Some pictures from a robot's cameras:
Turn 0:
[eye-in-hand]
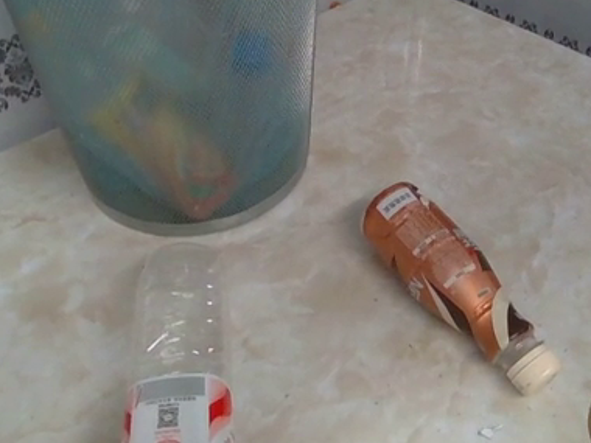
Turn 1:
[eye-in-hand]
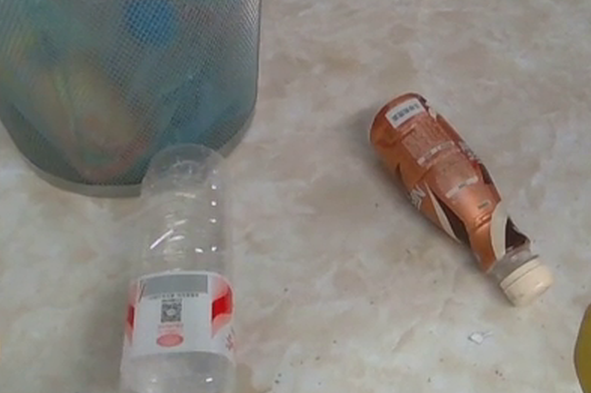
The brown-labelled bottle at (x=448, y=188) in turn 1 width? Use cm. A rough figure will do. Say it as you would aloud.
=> five centimetres
